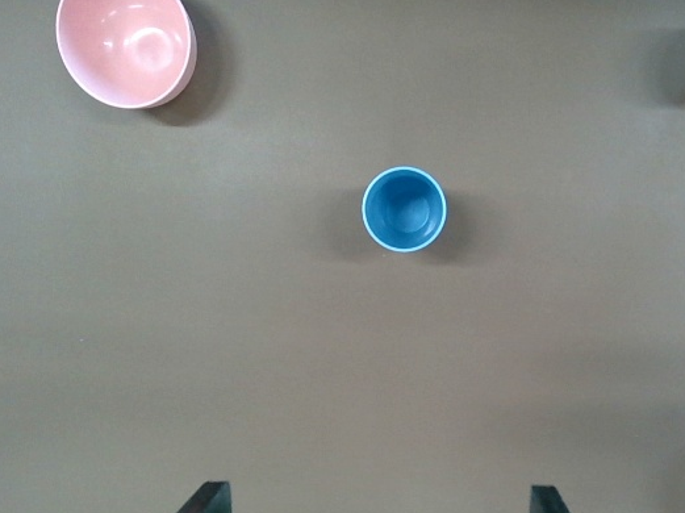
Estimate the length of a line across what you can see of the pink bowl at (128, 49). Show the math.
True size ≈ 13.7 cm
Edges: (59, 51), (196, 51)
Apparent size = 196 - 59 = 137 px
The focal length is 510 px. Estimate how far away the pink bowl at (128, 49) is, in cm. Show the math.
Depth = focal length * true size / apparent size = 510 * 13.7 / 137 = 51.0 cm
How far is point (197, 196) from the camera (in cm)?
58.2
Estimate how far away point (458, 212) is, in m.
0.578
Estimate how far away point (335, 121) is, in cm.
56.3
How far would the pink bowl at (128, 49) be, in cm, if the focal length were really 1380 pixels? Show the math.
Depth = focal length * true size / apparent size = 1380 * 13.7 / 137 = 138.0 cm
